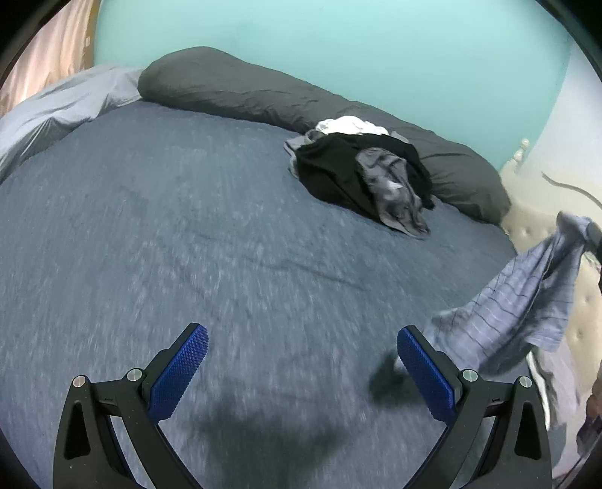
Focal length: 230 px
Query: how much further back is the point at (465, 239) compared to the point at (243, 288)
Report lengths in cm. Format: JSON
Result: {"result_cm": 38.7}
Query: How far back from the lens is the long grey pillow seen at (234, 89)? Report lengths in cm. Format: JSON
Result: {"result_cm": 63.8}
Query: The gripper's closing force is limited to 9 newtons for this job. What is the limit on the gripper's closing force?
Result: The closing force is limited to 9 newtons.
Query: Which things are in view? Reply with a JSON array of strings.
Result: ["bed", "long dark grey pillow or rolled bedding", "pile of black, grey and white clothes", "checked blue-grey cloth", "cream tufted headboard", "light grey fabric", "curtain", "wall", "gripper fingers"]
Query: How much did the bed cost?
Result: Can't tell from the photo.
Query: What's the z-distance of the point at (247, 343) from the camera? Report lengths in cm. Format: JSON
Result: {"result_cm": 27.4}
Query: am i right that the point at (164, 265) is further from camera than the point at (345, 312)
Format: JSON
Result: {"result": false}
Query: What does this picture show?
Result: A gripper with two blue-padded fingers is over a bed with a blue-grey sheet, a pile of clothes and a long dark grey pillow or rolled bedding, while a checked cloth hangs at the right.
